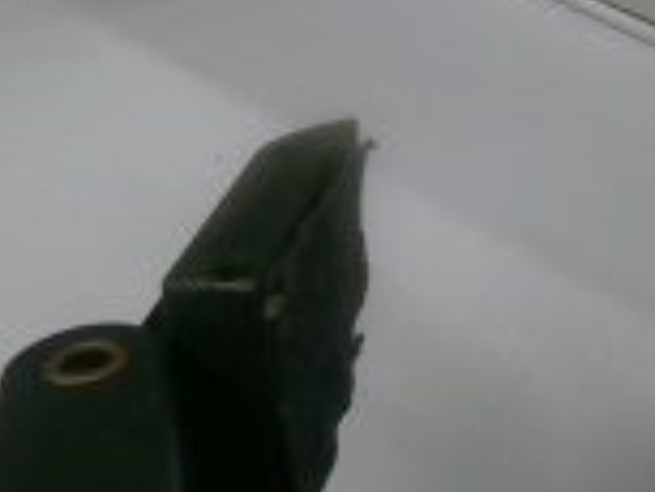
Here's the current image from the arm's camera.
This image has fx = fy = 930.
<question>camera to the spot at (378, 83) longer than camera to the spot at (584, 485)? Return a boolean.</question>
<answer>True</answer>
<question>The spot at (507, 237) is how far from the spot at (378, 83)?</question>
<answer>0.058 meters</answer>
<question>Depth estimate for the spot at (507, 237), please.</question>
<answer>0.210 meters</answer>
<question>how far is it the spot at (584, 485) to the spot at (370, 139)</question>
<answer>0.098 meters</answer>
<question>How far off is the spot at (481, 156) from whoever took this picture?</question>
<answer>0.224 meters</answer>
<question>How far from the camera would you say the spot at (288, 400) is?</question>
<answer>0.077 meters</answer>
